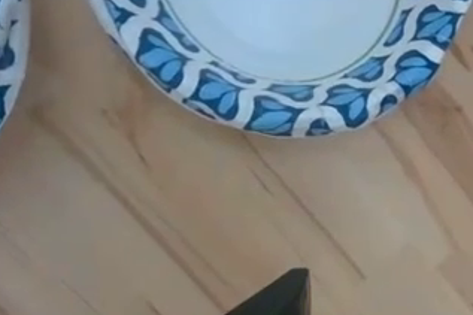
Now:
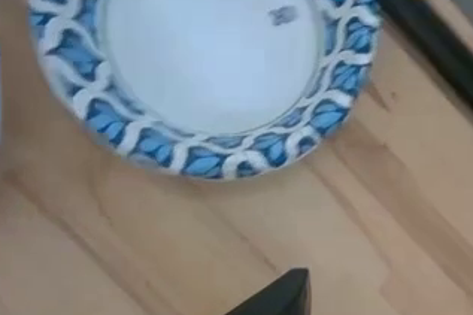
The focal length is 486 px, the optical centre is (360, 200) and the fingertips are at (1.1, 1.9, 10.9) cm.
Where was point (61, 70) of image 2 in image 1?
out of view
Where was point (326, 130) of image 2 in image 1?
[411, 89]
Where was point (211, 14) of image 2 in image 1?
out of view
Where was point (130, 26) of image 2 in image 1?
out of view
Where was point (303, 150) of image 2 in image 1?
[384, 109]
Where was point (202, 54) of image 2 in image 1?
out of view
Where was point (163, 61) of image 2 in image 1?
out of view
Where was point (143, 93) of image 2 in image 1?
[196, 24]
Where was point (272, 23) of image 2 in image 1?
out of view
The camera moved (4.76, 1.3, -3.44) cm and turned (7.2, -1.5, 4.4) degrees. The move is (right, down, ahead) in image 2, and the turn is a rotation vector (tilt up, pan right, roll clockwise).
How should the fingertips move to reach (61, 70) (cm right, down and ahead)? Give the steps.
Same point in image 1: out of view, so can't triangulate
Estimated depth ≈ 24.3 cm
Right of the camera ≈ -15.1 cm
Down from the camera ≈ -6.6 cm
From the fingertips = (right, down, depth) − fingertips = (-15.1, -6.6, 24.3) − (1.1, 1.9, 10.9) = (-16.2, -8.5, 13.4) cm
Between the fingers? no
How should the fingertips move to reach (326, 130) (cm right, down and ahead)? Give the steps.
Same point in image 1: (411, 89)
Lens distortion: small
Corrected for the turn = (411, 89) rotated by (-7.2, 1.5, -4.4) degrees = (417, 148)
Disparity in x = 417 − 326 = 91 px
Pixels from centre = 417 − 360 = 57 px
Depth = (focal length × move right − pixels from centre × move ahead) / disparity = (486 × 4.76 − 57 × (-3.44)) / 91 = (2313.36 − (-196.08)) / 91 = 2509.44 / 91 = 27.6 cm
Right of the camera = (x − centre x) × depth / focal length = (326 − 360) × 27.6 / 486 = -1.9 cm
Down from the camera = (y − centre y) × depth / focal length = (130 − 200) × 27.6 / 486 = -4.0 cm
From the fingertips = (right, down, depth) − fingertips = (-1.9, -4.0, 27.6) − (1.1, 1.9, 10.9) = (-3.0, -5.9, 16.7) cm
Between the fingers? no
